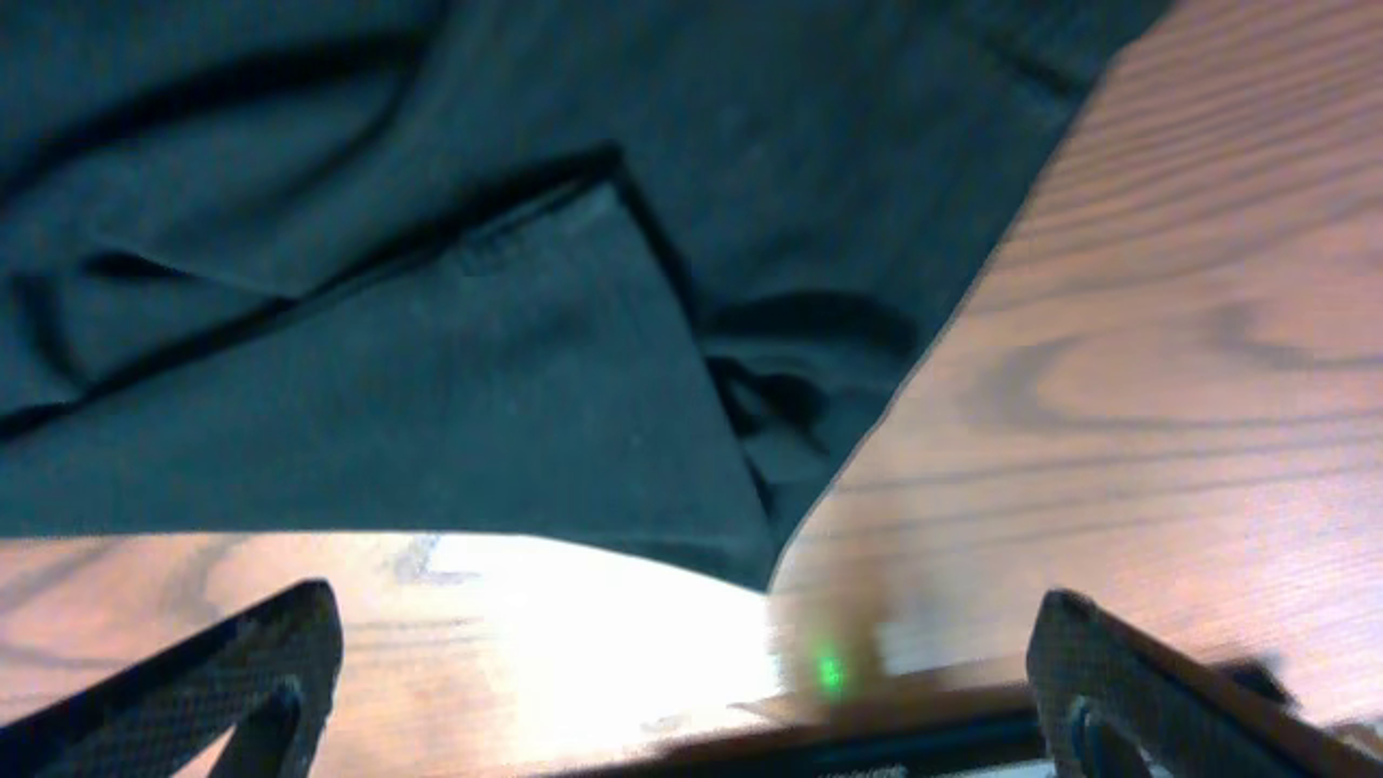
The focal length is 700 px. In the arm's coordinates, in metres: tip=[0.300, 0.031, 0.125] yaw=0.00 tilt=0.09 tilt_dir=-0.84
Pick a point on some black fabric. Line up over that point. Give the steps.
Black fabric: pixel (506, 266)
Where the gripper would land: (661, 296)
Error right in the image: about -0.044 m
Error up in the image: about 0.010 m
Image right, in the arm's axes = (cos(yaw), sin(yaw)) = (cos(0.00), sin(0.00)) = (1.000, 0.000)
Image up, in the arm's axes = (-sin(yaw), cos(yaw)) = (0.000, 1.000)
Move = error right * image right + error up * image up = -0.044 * (1.000, 0.000) + 0.010 * (0.000, 1.000) = (-0.044, 0.010) m
Target = tip + move = (0.300, 0.031) + (-0.044, 0.010) = (0.256, 0.041) m
Length of the move = sqrt((-0.044)^2 + 0.010^2) = 0.045 m
Lined up already (within 0.02 m)? 0.045 >= 0.02, so no
